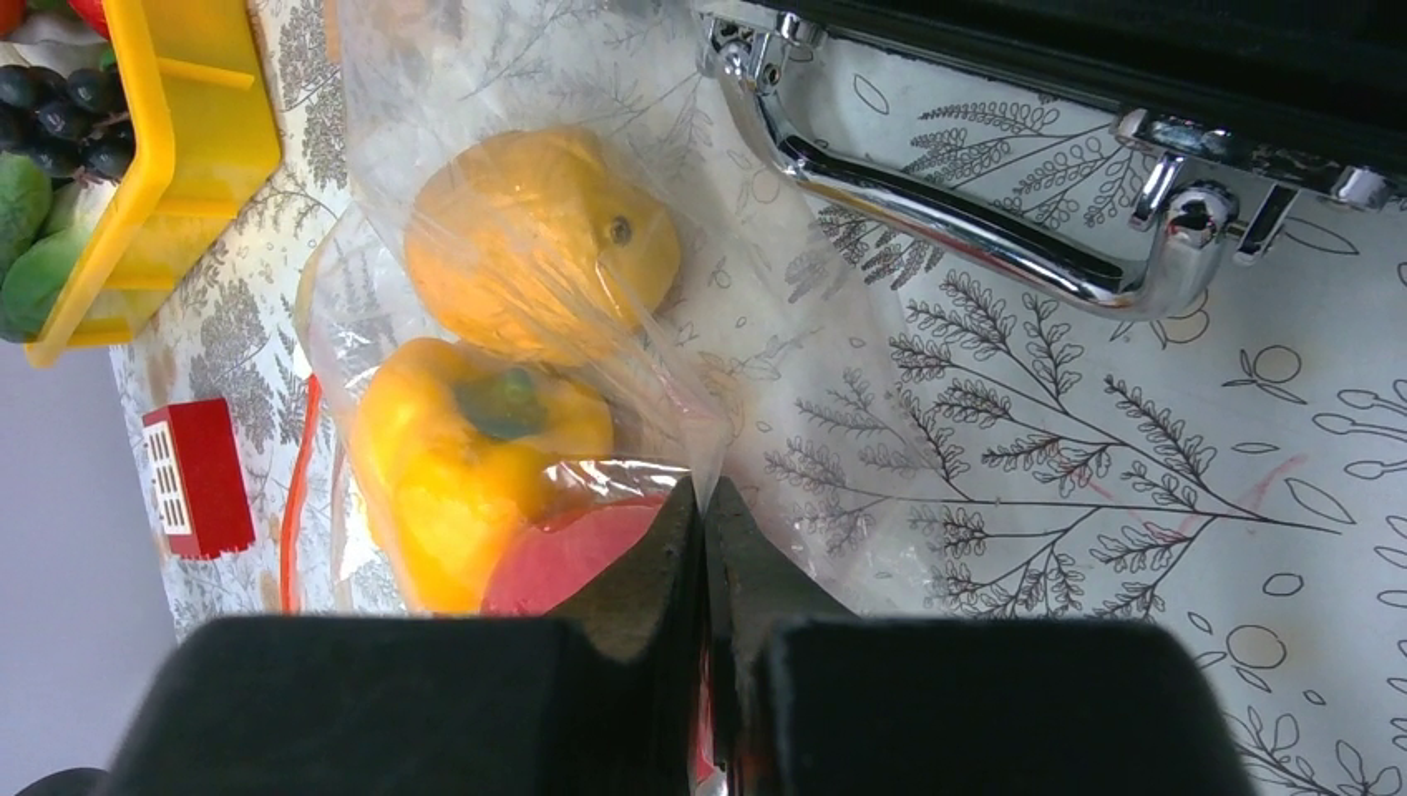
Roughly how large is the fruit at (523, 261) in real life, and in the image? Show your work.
True size ≈ 5.9 cm
Endpoints: (453, 331), (616, 172)
Size in the image = √((616 - 453)² + (331 - 172)²) = 228 px
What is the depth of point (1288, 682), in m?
0.135
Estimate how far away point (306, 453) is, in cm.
39.4
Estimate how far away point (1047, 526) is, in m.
0.158
